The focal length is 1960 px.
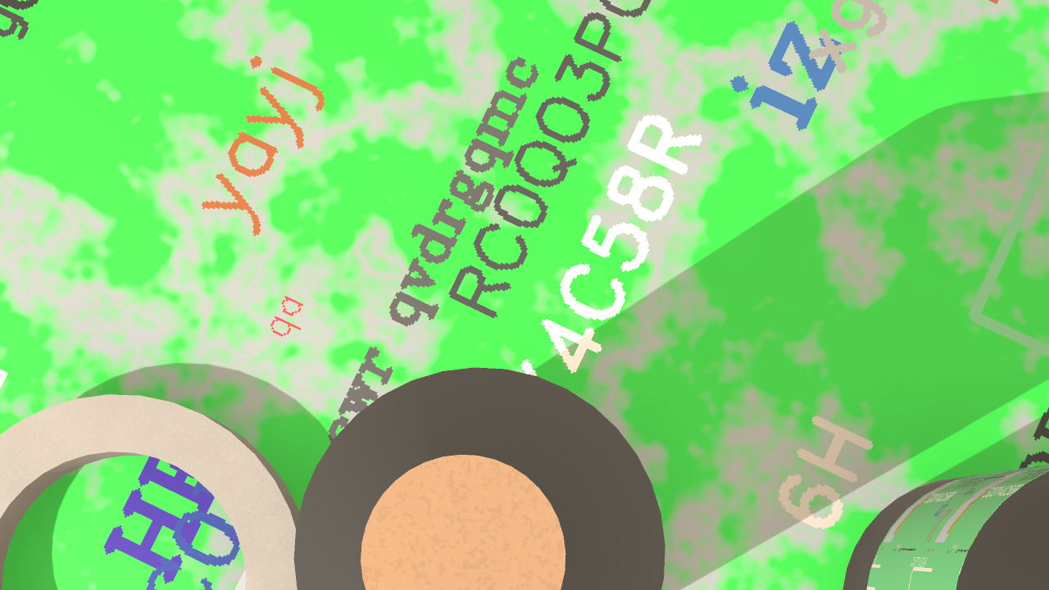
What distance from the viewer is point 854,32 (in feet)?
1.984

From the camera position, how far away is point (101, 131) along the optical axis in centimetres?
60.1

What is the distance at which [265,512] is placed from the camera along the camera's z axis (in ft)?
1.845

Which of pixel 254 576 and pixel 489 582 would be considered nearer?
pixel 489 582

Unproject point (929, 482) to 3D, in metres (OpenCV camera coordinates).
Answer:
(0.122, 0.056, 0.588)

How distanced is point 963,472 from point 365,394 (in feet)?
0.595

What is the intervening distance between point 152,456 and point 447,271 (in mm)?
104

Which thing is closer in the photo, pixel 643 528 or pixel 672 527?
pixel 643 528

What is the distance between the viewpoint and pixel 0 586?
0.581 m

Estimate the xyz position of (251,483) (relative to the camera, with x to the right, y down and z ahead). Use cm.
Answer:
(-7.9, 5.4, 56.3)

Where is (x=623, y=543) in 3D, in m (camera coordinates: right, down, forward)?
(0.019, 0.048, 0.378)

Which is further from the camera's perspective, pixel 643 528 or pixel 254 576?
pixel 254 576

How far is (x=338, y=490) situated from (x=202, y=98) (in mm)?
248

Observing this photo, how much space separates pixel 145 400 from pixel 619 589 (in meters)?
0.230

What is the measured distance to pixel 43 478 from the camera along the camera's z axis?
56.9 cm

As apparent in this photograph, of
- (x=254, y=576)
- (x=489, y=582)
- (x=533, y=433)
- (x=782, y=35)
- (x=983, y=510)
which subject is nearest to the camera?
(x=489, y=582)

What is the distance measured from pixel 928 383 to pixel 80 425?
25.2 cm

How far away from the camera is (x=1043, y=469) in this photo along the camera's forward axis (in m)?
0.447

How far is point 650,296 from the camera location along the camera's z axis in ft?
1.951

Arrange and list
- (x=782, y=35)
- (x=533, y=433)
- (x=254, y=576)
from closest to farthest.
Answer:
1. (x=533, y=433)
2. (x=254, y=576)
3. (x=782, y=35)

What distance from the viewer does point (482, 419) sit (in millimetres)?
375

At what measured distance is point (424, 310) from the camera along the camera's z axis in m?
0.594

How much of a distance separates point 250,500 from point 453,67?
147mm
